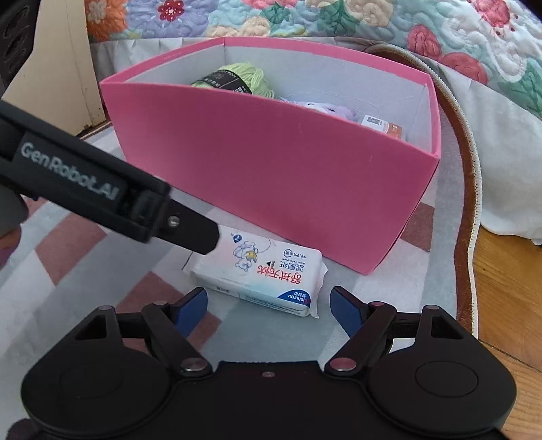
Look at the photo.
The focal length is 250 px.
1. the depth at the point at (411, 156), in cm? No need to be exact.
About 9 centimeters
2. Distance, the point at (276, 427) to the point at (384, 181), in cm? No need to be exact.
About 11 centimeters
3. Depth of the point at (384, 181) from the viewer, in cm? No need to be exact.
About 11 centimeters
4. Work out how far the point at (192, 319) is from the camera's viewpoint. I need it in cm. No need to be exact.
About 10 centimeters
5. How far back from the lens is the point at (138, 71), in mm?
About 181 millimeters
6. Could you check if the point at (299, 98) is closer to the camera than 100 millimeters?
No
